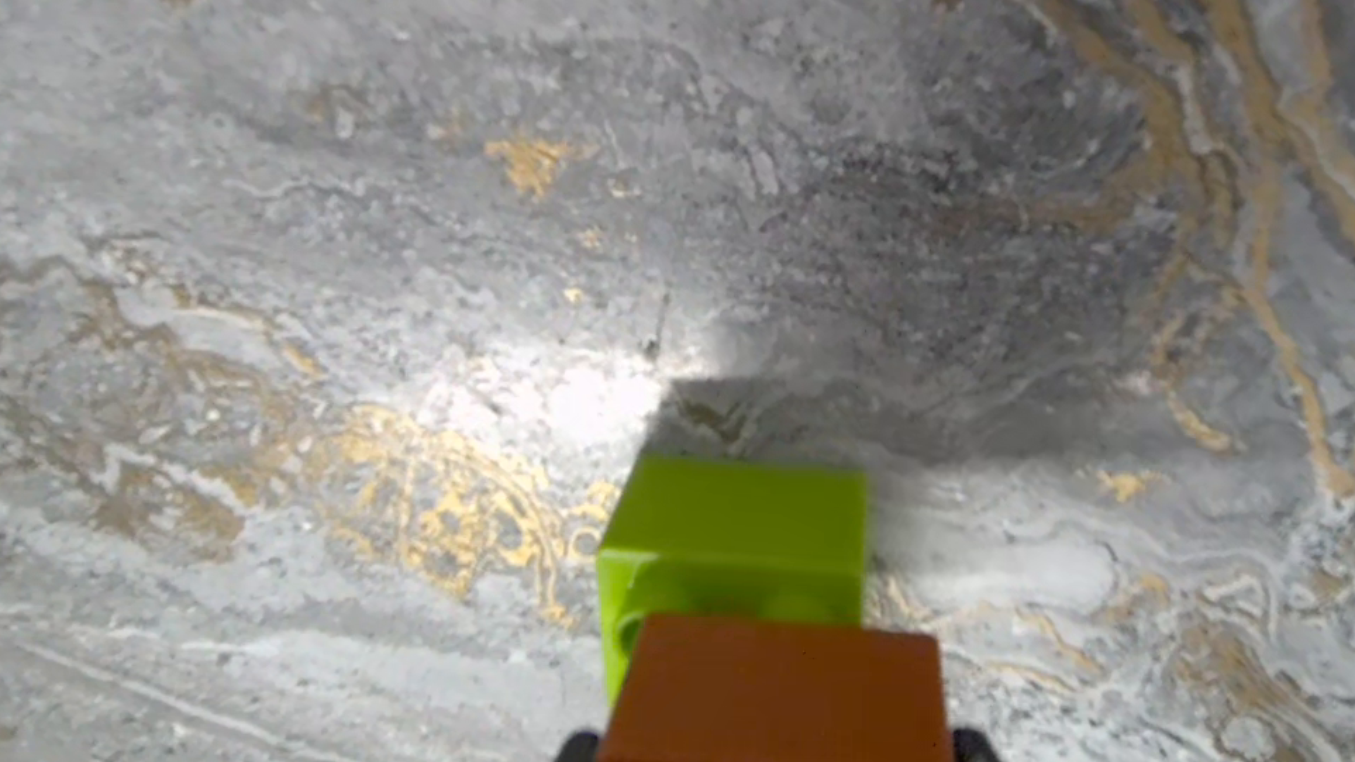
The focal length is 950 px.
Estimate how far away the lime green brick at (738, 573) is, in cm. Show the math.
Actual size: about 3.2 cm
Endpoints: (596, 573), (866, 573)
Apparent size = 866 - 596 = 270 px
Depth = focal length * actual size / apparent size = 950 * 3.2 / 270 = 11.3 cm
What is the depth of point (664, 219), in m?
0.116
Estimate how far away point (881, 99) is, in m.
0.108
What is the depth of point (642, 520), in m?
0.115
